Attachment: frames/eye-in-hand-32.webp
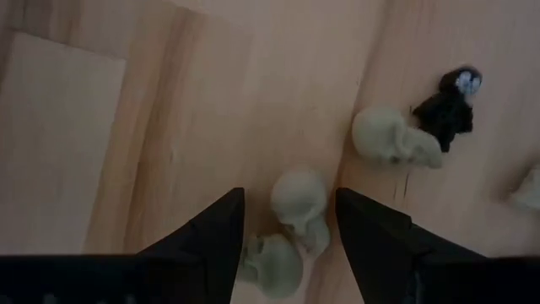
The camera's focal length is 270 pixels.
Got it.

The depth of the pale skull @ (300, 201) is 10.0 cm.
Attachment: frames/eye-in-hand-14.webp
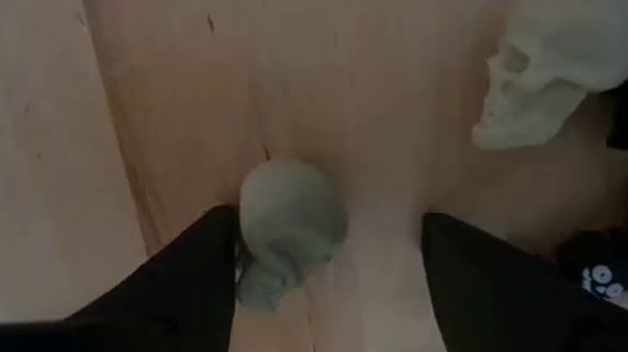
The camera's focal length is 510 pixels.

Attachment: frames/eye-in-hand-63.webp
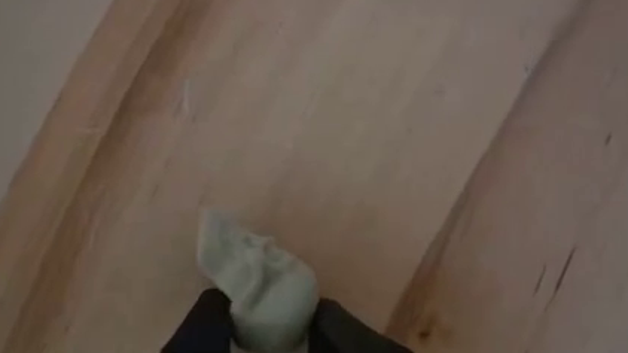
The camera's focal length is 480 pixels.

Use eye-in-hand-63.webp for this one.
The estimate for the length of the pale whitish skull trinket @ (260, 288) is 3.3 cm.
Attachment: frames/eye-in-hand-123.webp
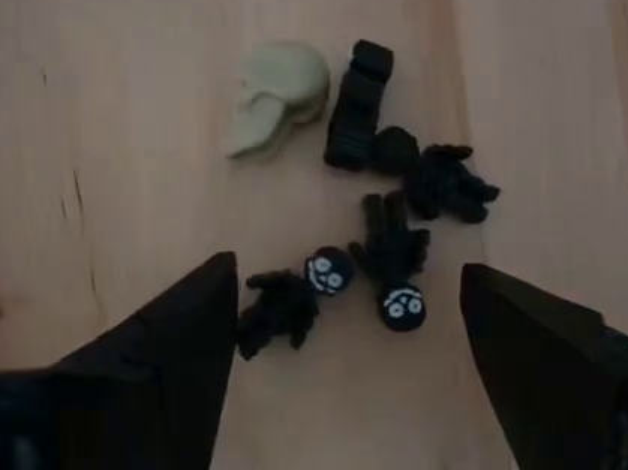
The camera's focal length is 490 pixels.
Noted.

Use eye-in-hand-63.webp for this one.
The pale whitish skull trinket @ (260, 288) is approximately 1.7 cm in width.
